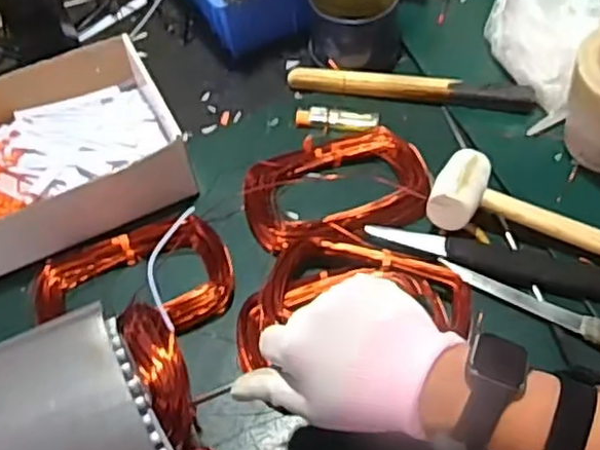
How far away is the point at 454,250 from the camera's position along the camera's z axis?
24.32 inches

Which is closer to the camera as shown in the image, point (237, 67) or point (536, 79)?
point (536, 79)

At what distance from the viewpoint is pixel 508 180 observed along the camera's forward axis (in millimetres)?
692

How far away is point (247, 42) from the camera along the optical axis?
2.600ft

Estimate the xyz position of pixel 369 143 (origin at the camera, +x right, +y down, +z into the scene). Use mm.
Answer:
(70, -81, 695)

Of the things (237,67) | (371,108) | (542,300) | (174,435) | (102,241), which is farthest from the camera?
(237,67)

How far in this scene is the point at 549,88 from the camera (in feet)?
2.355

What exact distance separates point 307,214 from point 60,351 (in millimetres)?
339

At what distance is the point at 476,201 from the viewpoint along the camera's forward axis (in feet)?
2.024

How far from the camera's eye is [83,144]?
0.703 meters

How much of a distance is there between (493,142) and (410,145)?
0.095 metres

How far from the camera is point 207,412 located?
0.564m

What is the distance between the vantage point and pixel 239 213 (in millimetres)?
676

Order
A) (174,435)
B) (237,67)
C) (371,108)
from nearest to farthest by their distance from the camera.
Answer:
1. (174,435)
2. (371,108)
3. (237,67)

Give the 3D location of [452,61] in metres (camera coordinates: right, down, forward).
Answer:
(0.172, -0.183, 0.782)

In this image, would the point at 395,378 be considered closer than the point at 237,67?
Yes

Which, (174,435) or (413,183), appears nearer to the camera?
(174,435)

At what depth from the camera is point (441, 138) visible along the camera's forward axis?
0.718 metres

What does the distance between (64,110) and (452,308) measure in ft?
1.499

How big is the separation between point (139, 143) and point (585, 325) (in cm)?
46.1

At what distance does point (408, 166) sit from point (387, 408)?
32.8cm

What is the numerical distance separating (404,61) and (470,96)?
0.321ft

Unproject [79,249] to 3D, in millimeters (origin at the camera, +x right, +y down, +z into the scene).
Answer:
(-212, 24, 656)
